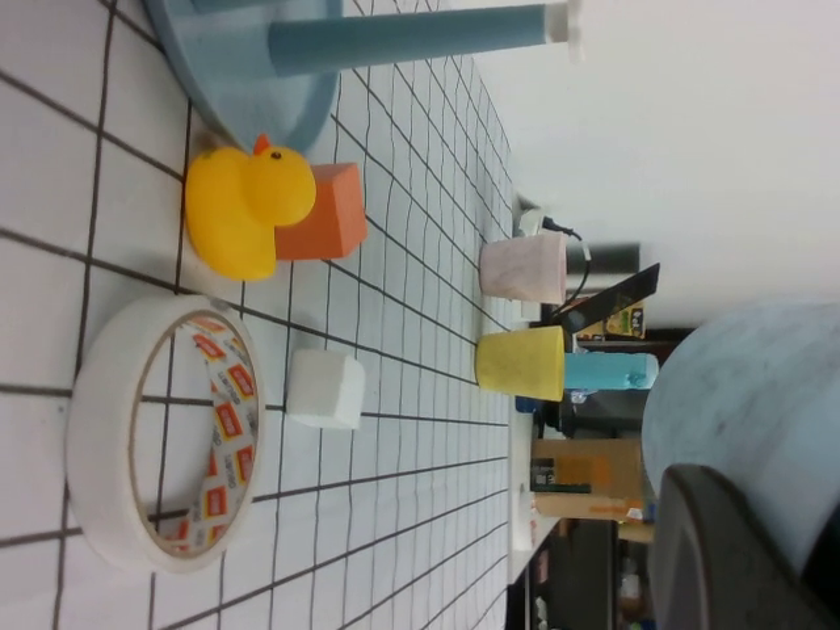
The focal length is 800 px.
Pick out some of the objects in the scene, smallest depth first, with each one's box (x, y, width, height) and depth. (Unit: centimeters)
- white tape roll: [66, 297, 198, 275]; 23.5 cm
- yellow rubber duck: [185, 135, 131, 145]; 29.6 cm
- blue plastic stand: [146, 0, 197, 152]; 31.8 cm
- orange cube: [276, 164, 92, 96]; 35.4 cm
- white cube: [286, 349, 79, 80]; 37.9 cm
- yellow cup: [475, 327, 89, 75]; 79.5 cm
- pink cup: [479, 232, 88, 72]; 82.6 cm
- cardboard box: [532, 440, 111, 81]; 128.8 cm
- light blue bottle: [564, 352, 95, 39]; 138.4 cm

